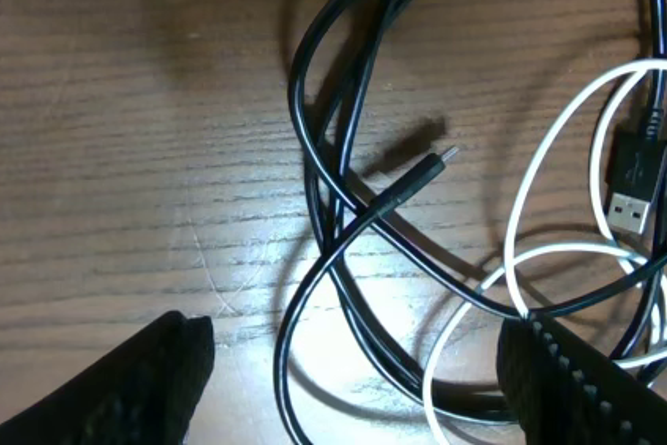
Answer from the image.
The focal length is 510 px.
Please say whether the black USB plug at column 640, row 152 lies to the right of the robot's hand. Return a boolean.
True
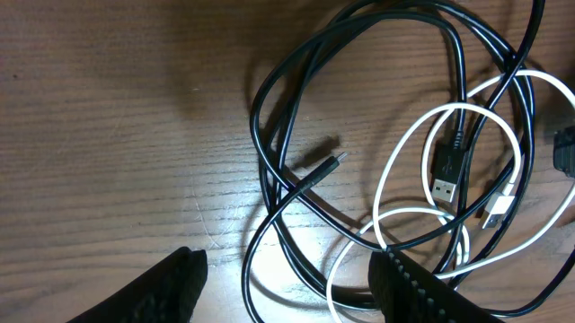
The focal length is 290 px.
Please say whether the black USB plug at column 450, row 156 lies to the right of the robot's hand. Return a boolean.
True
